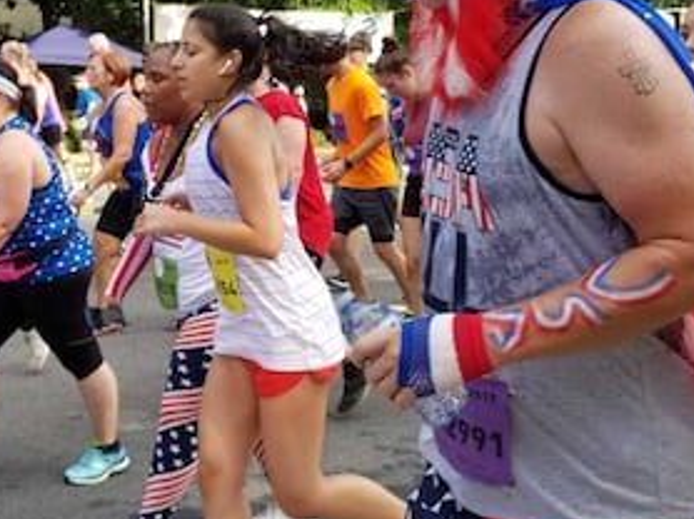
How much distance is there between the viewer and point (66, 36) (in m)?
23.9

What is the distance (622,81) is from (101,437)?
387cm

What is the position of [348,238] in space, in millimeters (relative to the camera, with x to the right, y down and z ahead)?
(6, -130, 8007)

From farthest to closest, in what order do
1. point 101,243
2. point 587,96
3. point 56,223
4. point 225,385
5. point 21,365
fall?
1. point 101,243
2. point 21,365
3. point 56,223
4. point 225,385
5. point 587,96

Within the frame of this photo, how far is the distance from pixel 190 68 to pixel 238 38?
0.16m

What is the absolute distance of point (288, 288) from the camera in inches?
136

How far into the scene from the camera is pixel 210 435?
340 cm

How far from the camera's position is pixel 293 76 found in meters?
3.89

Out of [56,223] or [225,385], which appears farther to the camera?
[56,223]

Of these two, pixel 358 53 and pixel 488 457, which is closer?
pixel 488 457

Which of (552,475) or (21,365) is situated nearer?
(552,475)

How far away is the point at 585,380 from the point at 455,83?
1.51 ft

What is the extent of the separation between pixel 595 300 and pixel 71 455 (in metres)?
4.19

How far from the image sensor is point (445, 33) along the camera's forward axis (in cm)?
187

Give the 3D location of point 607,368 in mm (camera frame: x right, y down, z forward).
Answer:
(370, 155, 1871)

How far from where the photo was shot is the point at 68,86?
27.1 meters

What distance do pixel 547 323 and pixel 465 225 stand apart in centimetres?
25

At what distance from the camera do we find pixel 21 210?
4847 millimetres

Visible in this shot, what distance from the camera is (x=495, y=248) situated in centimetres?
188

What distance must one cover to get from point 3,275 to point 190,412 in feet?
4.53

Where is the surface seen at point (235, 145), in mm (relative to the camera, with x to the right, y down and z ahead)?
(-287, -293, 3350)

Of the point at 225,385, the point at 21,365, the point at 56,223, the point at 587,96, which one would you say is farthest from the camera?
the point at 21,365

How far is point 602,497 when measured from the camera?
188 centimetres
